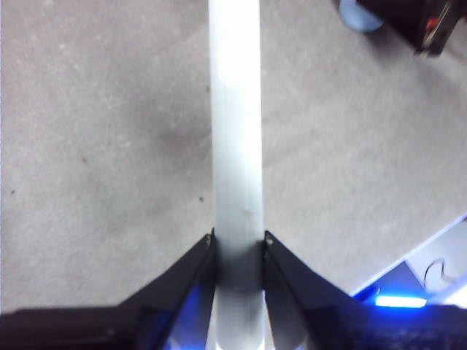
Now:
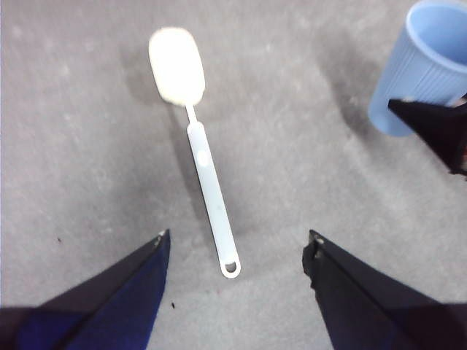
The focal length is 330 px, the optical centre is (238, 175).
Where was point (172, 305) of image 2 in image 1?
[200, 198]
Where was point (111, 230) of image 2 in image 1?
[129, 144]
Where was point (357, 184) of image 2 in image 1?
[364, 59]
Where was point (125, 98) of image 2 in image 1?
[112, 16]
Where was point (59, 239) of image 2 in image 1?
[84, 159]
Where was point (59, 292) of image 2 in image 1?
[96, 204]
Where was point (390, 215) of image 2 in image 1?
[402, 83]
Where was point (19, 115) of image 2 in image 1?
[16, 53]
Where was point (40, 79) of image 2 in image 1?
[26, 14]
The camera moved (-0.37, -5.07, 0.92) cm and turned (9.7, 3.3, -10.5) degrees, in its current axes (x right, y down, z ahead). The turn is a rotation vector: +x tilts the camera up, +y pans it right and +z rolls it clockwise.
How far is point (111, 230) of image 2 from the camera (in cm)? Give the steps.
In image 1: (129, 144)
Lens distortion: small
Without the rotation = (129, 144) rotated by (-9.7, -3.3, 10.5) degrees = (111, 178)
Disparity in y = 178 - 230 = -52 px
Pixels from centre = 178 - 175 = 3 px
Depth = (focal length * move down - pixels from centre * move ahead) / disparity = (330 * (-5.07) - 3 * 0.92) / (-52) = (-1673.1 - 2.76) / (-52) = -1675.86 / (-52) = 32.2 cm
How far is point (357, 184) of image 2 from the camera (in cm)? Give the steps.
In image 1: (364, 59)
Lens distortion: small
Without the rotation = (364, 59) rotated by (-9.7, -3.3, 10.5) degrees = (351, 142)
Disparity in y = 142 - 184 = -42 px
Pixels from centre = 142 - 175 = -33 px
Depth = (focal length * move down - pixels from centre * move ahead) / disparity = (330 * (-5.07) - (-33) * 0.92) / (-42) = (-1673.1 - (-30.36)) / (-42) = -1642.74 / (-42) = 39.1 cm
